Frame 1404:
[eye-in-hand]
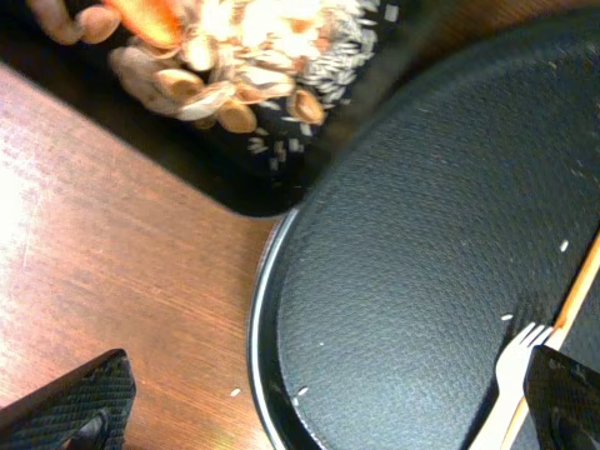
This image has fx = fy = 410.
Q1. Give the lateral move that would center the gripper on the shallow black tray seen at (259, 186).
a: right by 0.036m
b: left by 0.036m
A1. b

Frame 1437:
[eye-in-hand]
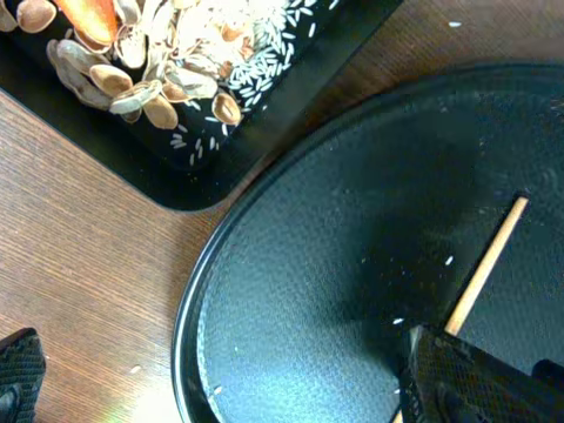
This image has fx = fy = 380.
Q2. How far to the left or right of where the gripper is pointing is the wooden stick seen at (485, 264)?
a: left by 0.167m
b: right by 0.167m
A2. b

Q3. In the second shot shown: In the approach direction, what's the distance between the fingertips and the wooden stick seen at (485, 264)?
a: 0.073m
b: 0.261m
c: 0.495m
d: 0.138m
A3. d

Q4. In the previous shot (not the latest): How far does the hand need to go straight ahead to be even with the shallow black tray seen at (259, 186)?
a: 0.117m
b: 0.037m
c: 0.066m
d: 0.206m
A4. a

